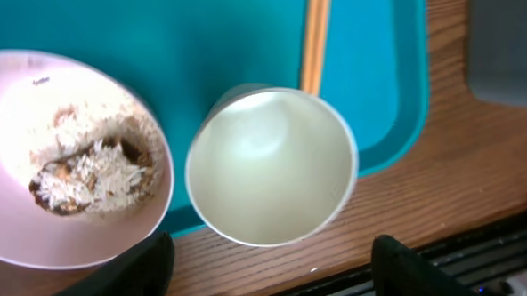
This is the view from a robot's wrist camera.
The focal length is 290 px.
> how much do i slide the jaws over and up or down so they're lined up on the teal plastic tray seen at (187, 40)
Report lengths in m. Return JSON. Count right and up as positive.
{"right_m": -0.054, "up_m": 0.051}
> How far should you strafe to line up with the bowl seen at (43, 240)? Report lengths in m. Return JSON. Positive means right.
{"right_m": -0.135}
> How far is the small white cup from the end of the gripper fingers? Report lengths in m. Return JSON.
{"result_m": 0.102}
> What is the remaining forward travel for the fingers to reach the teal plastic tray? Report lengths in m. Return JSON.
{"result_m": 0.120}
